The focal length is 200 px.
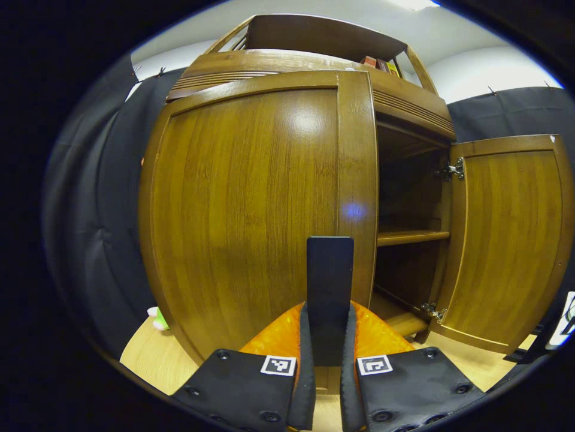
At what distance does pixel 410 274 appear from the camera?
39.8 centimetres

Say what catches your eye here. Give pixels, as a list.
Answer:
- wooden shoe cabinet (300, 66)
- small soft toy (157, 318)
- inner shelf (412, 238)

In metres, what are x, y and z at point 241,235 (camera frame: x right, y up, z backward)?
(-0.040, -0.019, -0.164)

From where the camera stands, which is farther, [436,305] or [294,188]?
[436,305]

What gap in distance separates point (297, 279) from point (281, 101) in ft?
0.62

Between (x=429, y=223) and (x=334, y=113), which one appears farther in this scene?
(x=429, y=223)

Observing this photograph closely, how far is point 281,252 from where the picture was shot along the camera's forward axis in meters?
0.16

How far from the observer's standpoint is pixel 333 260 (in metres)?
0.10

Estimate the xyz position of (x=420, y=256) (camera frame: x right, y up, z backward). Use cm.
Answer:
(31.7, -11.3, -37.3)

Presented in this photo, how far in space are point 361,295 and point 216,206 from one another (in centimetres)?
15.7

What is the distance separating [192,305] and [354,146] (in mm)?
241

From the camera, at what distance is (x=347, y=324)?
92 millimetres

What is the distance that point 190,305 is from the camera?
16.8 centimetres

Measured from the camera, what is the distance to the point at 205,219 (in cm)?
16.3

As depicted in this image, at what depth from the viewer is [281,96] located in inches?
6.03

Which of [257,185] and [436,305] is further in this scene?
[436,305]

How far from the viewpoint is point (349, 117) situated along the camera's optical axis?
0.486ft

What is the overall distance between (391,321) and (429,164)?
0.44 metres
